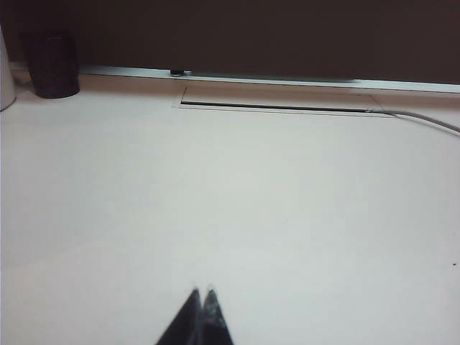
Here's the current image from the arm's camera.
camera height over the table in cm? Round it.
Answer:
22 cm
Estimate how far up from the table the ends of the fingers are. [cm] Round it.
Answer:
14 cm
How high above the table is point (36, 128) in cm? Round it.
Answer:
0 cm
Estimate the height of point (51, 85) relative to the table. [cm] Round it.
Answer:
2 cm
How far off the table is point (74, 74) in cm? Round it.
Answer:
3 cm
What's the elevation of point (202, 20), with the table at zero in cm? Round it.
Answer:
12 cm
